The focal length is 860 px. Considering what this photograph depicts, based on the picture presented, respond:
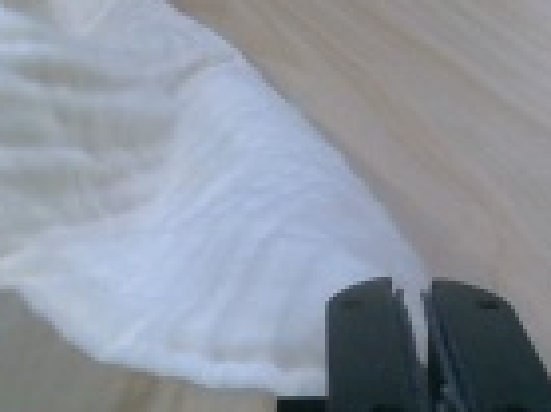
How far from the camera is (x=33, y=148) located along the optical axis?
0.165 metres

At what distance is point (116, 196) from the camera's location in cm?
16.9

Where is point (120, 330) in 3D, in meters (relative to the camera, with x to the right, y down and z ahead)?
(-0.025, 0.021, 0.142)

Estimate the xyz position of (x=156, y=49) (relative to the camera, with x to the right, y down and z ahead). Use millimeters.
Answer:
(-26, -34, 197)

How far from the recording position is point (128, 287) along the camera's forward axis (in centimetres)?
15.0

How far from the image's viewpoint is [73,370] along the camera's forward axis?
7.14 inches

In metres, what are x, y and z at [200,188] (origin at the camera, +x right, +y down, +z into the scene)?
(-0.014, -0.003, 0.169)

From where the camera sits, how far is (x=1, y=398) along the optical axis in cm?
18.7

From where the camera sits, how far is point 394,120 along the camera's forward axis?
239 mm

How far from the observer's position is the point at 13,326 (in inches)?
7.28

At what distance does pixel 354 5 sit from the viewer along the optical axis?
0.279m

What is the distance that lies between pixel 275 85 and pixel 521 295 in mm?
102

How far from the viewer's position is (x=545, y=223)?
0.673 feet
